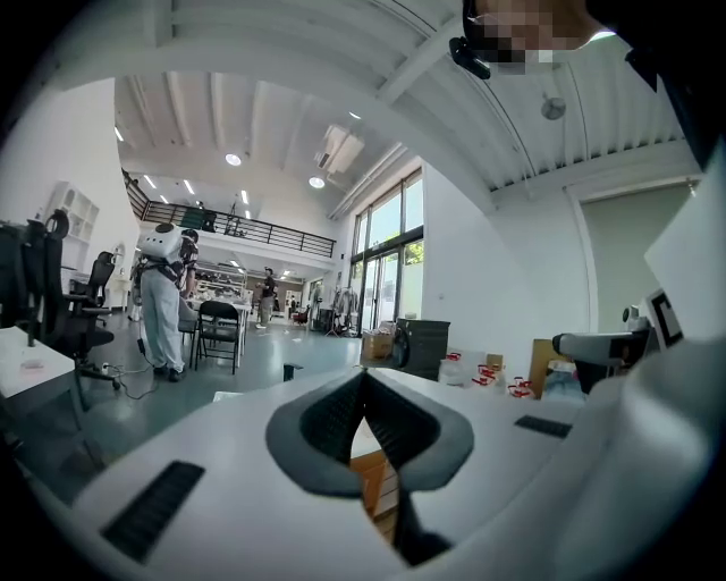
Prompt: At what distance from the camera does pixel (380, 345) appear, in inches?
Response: 112.2 in

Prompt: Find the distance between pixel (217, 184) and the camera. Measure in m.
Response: 4.150 m

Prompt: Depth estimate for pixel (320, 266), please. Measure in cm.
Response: 605.9 cm

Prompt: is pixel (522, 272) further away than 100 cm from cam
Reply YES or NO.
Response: YES

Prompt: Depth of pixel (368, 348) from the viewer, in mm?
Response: 2930 mm

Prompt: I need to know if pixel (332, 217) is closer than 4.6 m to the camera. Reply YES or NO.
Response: NO

